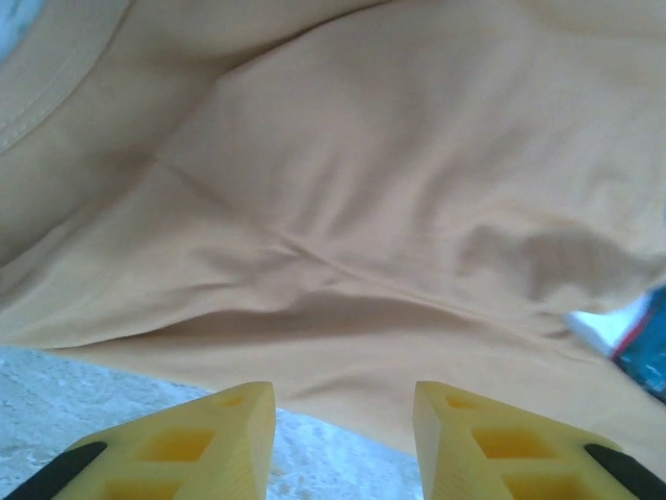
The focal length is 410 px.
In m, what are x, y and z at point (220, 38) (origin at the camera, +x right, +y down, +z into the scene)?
(-0.031, -0.055, 0.105)

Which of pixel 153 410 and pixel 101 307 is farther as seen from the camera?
pixel 153 410

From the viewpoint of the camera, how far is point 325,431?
0.617ft

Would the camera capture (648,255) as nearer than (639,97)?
No

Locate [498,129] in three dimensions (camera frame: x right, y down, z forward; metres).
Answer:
(0.056, -0.042, 0.142)

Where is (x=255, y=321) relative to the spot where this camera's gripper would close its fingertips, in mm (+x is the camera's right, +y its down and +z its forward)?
(-31, -9, 56)

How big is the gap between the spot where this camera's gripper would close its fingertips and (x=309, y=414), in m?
0.096

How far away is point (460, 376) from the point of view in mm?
198

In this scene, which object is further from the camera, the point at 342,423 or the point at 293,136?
the point at 342,423

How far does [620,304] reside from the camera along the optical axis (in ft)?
0.687

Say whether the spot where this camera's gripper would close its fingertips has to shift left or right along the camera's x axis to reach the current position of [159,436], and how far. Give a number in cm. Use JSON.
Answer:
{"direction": "left", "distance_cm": 3.2}

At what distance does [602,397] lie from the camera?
9.75 inches

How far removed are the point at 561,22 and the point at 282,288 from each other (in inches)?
5.02

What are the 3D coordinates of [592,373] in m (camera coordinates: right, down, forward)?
(0.146, 0.070, 0.232)

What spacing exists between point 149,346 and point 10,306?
0.041 m

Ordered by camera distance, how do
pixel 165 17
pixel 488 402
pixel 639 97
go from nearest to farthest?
pixel 488 402
pixel 165 17
pixel 639 97

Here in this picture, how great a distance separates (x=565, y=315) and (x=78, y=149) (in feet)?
0.696

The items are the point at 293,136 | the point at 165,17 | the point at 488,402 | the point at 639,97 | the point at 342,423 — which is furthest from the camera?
the point at 342,423

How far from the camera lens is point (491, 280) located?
0.174m

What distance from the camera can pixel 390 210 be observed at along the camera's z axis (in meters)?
0.144

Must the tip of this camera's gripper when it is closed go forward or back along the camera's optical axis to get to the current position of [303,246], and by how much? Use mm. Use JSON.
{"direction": "forward", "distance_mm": 48}

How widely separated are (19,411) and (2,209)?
7.5 centimetres

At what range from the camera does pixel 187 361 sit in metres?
0.145

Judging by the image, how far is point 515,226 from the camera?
164 mm

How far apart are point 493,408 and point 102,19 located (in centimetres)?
12.2

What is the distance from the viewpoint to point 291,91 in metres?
0.117

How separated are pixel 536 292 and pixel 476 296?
33 millimetres
